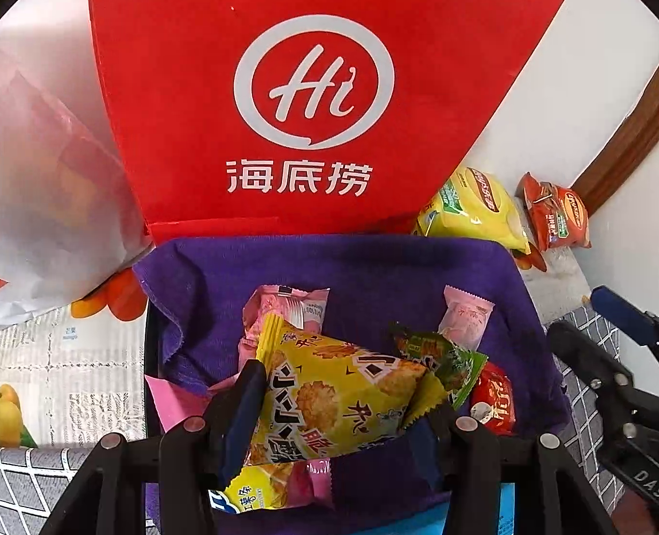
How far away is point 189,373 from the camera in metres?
0.176

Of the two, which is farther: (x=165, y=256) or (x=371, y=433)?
(x=165, y=256)

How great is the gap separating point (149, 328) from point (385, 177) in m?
0.188

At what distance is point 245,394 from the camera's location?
0.273ft

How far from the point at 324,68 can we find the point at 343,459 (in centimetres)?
23.2

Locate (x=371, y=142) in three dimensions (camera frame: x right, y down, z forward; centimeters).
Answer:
(2.6, -7.8, 17.0)

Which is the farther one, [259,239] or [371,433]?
[259,239]

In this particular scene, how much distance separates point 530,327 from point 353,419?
244 millimetres

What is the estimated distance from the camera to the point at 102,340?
0.587ft

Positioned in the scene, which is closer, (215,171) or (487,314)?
(215,171)

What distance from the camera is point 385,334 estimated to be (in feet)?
0.750

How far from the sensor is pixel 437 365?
18.0cm

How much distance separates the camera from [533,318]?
0.241 m

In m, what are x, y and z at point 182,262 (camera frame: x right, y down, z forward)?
(-0.108, -0.005, 0.200)

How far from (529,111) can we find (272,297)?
385 mm

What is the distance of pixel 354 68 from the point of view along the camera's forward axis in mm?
126

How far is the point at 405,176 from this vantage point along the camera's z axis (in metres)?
0.199

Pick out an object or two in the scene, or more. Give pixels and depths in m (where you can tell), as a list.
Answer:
- pink packet [291, 308]: 0.182 m
- yellow snack packet [334, 400]: 0.089 m
- white plastic bag [20, 173]
- purple cloth-lined basket [358, 264]: 0.249 m
